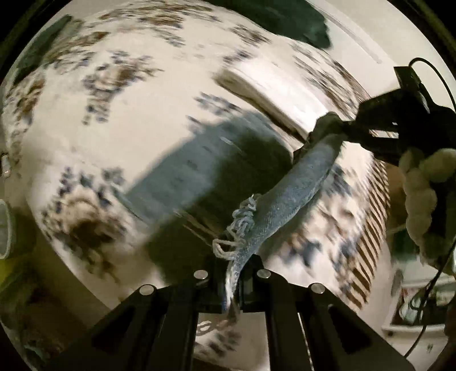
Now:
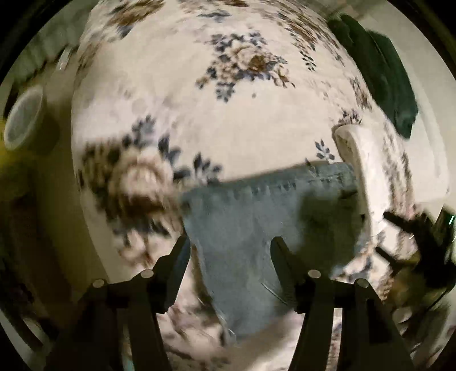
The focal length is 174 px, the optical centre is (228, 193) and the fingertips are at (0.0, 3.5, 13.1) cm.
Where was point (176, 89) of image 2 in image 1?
[74, 136]
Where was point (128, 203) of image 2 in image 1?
[79, 232]
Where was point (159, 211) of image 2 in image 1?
[98, 225]
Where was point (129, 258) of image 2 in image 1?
[97, 272]
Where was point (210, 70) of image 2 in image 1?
[87, 108]
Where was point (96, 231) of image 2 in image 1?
[71, 263]
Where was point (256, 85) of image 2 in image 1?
[125, 93]
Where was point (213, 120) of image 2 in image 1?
[104, 140]
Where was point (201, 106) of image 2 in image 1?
[93, 136]
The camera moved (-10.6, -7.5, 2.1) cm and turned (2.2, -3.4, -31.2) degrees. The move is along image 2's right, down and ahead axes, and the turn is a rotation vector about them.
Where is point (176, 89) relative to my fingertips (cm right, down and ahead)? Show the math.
Match in image 1: (74, 136)
Lens distortion: too large to triangulate
Depth by eye ≈ 21.9 cm
Right of the camera ≈ -7.7 cm
Down from the camera ≈ -15.5 cm
From the fingertips = (right, down, depth) − fingertips = (-7.7, -15.5, 21.9) − (0.0, 3.5, 13.1) = (-7.7, -19.0, 8.8) cm
Between the fingers? no
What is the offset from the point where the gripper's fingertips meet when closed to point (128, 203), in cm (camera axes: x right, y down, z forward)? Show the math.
Match in image 1: (79, 232)
Lens distortion: too large to triangulate
Depth by eye ≈ 20.0 cm
Right of the camera ≈ -13.0 cm
Down from the camera ≈ 1.4 cm
From the fingertips = (right, down, depth) − fingertips = (-13.0, 1.4, 20.0) − (0.0, 3.5, 13.1) = (-13.0, -2.1, 6.9) cm
Between the fingers? no
